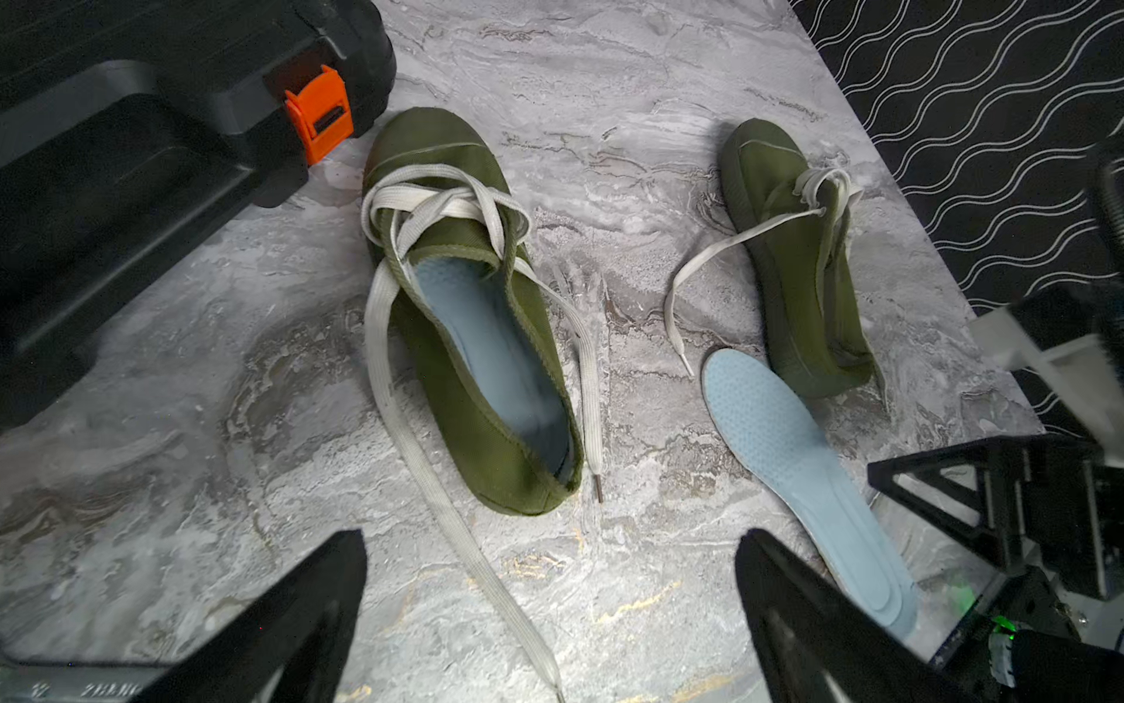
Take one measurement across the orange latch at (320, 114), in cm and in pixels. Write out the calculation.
Real size ≈ 3.7 cm
Endpoints: (293, 124), (349, 104)
Size in pixels = √((349 - 293)² + (124 - 104)²) = 59 px
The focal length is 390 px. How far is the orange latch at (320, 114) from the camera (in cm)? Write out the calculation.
Distance from the camera = focal length × real size / size in pixels = 390 × 3.7 / 59 = 24.5 cm
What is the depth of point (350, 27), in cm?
23.0
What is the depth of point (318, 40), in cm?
21.9
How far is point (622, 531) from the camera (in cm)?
27.0
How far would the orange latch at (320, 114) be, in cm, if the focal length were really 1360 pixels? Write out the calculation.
Distance from the camera = focal length × real size / size in pixels = 1360 × 3.7 / 59 = 85.3 cm
